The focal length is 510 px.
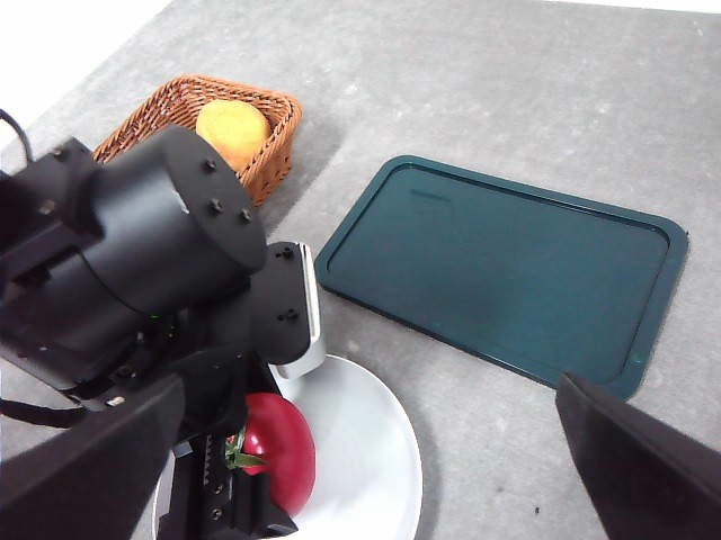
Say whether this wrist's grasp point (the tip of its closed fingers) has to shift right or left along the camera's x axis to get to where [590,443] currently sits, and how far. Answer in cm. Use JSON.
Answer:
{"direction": "right", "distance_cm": 4.5}

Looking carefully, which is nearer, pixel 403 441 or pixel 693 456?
pixel 693 456

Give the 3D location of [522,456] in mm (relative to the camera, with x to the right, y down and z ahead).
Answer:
(99, 122, 330)

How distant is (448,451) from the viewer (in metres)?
0.34

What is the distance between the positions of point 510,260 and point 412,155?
0.15m

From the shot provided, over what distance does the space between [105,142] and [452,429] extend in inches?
17.40

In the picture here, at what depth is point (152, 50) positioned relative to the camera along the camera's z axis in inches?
29.48

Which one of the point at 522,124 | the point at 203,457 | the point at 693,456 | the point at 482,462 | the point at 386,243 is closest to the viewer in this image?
the point at 693,456

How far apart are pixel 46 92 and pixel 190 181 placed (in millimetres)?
701

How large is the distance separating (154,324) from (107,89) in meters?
0.65

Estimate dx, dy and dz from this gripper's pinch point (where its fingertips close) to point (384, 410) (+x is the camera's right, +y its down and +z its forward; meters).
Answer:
(0.010, 0.070, 0.232)

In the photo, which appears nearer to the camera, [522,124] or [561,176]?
[561,176]

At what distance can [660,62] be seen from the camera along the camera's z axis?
0.50 metres

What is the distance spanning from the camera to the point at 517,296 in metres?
0.39

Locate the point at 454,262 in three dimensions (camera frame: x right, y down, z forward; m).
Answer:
(0.070, -0.005, 0.419)

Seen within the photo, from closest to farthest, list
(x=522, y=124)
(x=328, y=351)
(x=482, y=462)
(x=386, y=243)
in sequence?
1. (x=482, y=462)
2. (x=328, y=351)
3. (x=386, y=243)
4. (x=522, y=124)

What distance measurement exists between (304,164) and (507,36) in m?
0.27

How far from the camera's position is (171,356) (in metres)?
0.21

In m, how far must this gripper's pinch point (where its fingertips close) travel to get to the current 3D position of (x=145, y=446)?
0.05

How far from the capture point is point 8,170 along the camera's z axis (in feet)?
2.17

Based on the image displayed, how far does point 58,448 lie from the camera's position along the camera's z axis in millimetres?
87

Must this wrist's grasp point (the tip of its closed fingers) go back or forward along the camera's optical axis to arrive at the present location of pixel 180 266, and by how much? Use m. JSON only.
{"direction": "forward", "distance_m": 0.058}

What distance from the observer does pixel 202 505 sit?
0.760 ft

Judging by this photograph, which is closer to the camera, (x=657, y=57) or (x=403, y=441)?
(x=403, y=441)

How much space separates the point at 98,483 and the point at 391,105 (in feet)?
1.69

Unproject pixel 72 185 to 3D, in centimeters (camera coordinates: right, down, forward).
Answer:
(-10.0, -2.8, 17.2)

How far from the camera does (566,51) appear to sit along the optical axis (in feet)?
1.76
